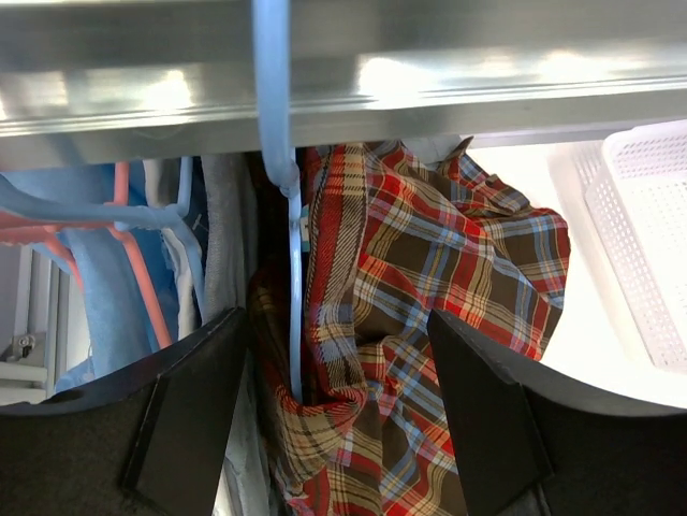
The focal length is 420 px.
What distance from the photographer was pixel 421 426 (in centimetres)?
46.0

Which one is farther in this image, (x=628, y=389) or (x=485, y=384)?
(x=628, y=389)

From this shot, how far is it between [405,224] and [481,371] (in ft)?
1.151

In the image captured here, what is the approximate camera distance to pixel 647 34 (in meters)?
0.065

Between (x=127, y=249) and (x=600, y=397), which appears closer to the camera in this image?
(x=600, y=397)

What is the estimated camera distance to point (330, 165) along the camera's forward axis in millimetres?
155

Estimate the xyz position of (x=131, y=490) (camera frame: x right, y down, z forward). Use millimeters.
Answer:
(-36, 38, 69)

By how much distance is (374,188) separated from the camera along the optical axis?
1.364ft

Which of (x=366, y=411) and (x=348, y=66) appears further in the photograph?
(x=366, y=411)

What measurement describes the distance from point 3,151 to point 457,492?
52.2 centimetres

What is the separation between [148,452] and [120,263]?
0.276 feet

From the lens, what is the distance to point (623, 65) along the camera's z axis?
69 mm

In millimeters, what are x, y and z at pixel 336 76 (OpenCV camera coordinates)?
(-1, -28, 62)

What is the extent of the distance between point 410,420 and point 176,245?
37.9 centimetres

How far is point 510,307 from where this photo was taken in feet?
1.541

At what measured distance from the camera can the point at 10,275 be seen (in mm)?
495

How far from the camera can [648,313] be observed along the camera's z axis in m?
0.524
